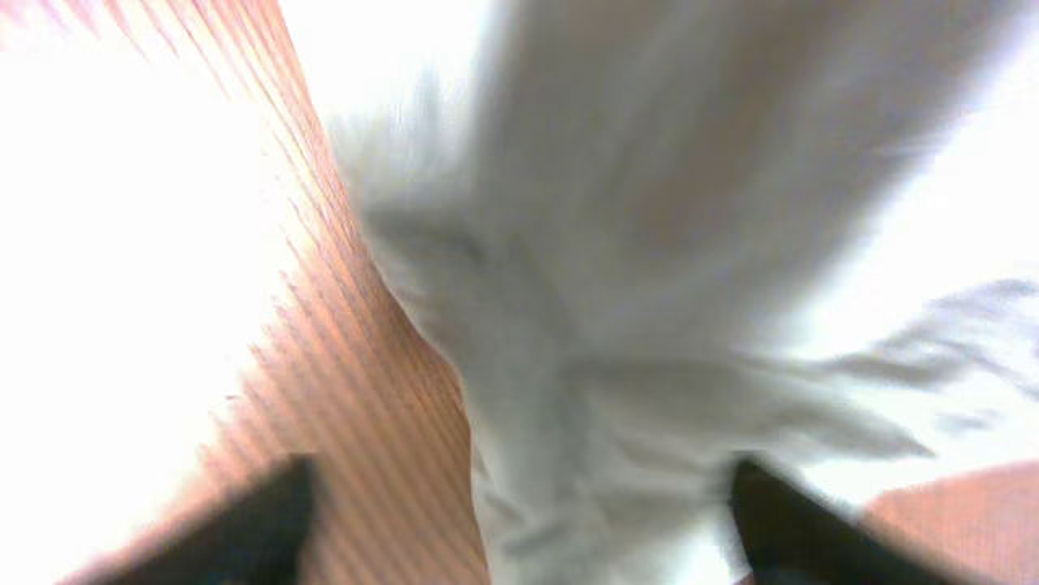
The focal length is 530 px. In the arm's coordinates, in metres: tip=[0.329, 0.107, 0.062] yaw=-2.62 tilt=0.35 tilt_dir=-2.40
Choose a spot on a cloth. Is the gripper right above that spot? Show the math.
Cloth: at (796, 338)
Going straight down, the gripper lands at: (437, 314)
Offset right in the picture ~ 0.112 m
Offset up in the picture ~ -0.010 m
Picture right, in the arm's axes = (cos(yaw), sin(yaw)) = (cos(-2.62), sin(-2.62)) = (-0.867, -0.498)
Picture up, in the arm's axes = (-sin(yaw), cos(yaw)) = (0.498, -0.867)
Move = offset right * picture right + offset up * picture up = 0.112 * (-0.867, -0.498) + (-0.010) * (0.498, -0.867) = (-0.102, -0.047) m
Target = tip + move = (0.329, 0.107) + (-0.102, -0.047) = (0.227, 0.060) m
Length of the move = sqrt((-0.102)**2 + (-0.047)**2) = 0.112 m
Lined up (within 0.02 m)? 0.112 >= 0.02, so no
